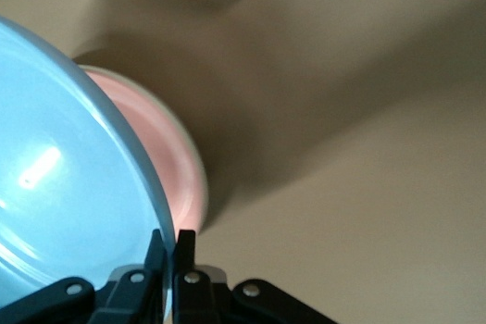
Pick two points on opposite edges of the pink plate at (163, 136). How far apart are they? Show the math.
True size ≈ 13.8 cm
Edges: (120, 75), (202, 219)
Apparent size = sqrt((202 - 120)^2 + (219 - 75)^2) = 166 px
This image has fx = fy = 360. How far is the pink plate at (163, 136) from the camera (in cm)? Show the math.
Distance = focal length * true size / apparent size = 360 * 13.8 / 166 = 29.9 cm
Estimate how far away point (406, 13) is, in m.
0.209
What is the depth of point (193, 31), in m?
0.262
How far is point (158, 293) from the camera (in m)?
0.123
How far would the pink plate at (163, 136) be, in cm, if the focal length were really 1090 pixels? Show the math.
Distance = focal length * true size / apparent size = 1090 * 13.8 / 166 = 90.6 cm
